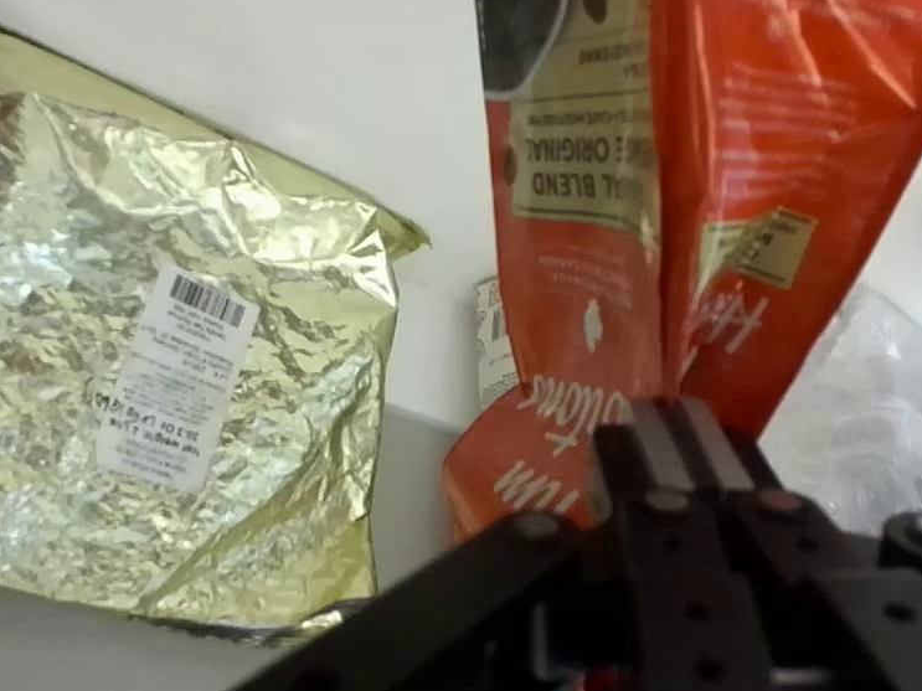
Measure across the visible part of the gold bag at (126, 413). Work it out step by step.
Real size: about 24.8 cm
Opposite edges: (63, 600), (222, 132)
Size in pixels = sqrt((222 - 63)^2 + (600 - 132)^2) = 494 px
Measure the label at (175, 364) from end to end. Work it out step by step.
Real size: about 10.8 cm
Opposite edges: (137, 479), (203, 281)
Size in pixels = sqrt((203 - 137)^2 + (479 - 281)^2) = 209 px
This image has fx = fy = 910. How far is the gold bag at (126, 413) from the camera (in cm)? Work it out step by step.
Distance = focal length * real size / size in pixels = 910 * 24.8 / 494 = 45.7 cm
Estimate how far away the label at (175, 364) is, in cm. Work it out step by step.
Distance = focal length * real size / size in pixels = 910 * 10.8 / 209 = 47.0 cm
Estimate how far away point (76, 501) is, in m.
0.428
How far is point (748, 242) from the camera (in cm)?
15.8
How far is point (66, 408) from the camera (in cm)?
43.3
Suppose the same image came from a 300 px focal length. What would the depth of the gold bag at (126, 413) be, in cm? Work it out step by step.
Distance = focal length * real size / size in pixels = 300 * 24.8 / 494 = 15.1 cm
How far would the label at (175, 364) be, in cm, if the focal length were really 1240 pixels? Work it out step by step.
Distance = focal length * real size / size in pixels = 1240 * 10.8 / 209 = 64.1 cm
